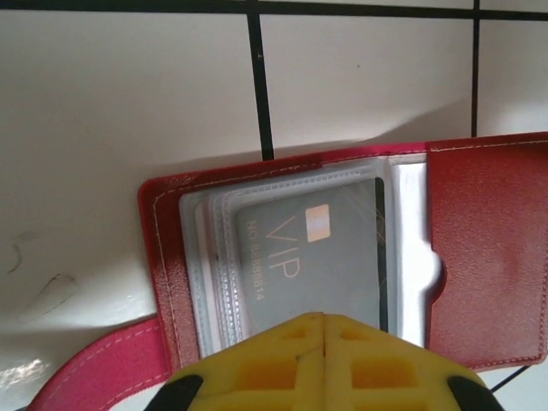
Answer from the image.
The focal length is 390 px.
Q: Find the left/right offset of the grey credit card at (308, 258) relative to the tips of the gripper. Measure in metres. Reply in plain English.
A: About 0.004 meters left, I think.
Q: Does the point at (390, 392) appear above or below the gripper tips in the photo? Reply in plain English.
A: The point at (390, 392) appears below the gripper tips in the photo.
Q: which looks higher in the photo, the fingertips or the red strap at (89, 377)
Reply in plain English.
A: The fingertips are higher in the photo.
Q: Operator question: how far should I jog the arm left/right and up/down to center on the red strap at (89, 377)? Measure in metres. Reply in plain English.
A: About 0.063 meters left and 0.021 meters down.
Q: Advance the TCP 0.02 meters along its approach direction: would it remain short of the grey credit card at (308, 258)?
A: Yes
